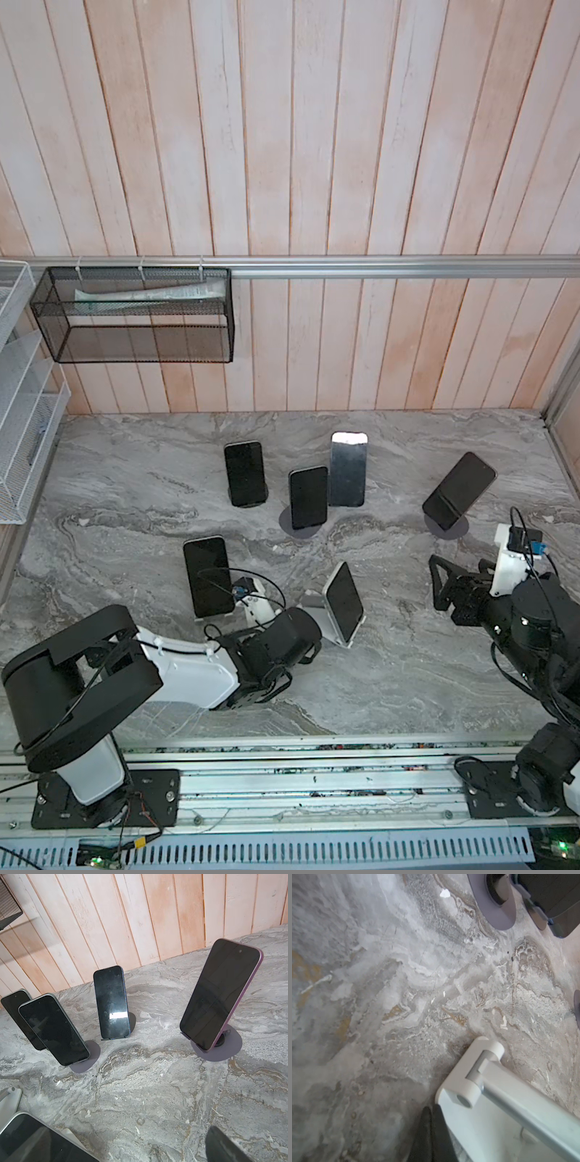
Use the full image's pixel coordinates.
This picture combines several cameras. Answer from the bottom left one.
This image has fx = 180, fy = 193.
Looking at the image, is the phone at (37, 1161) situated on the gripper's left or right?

left

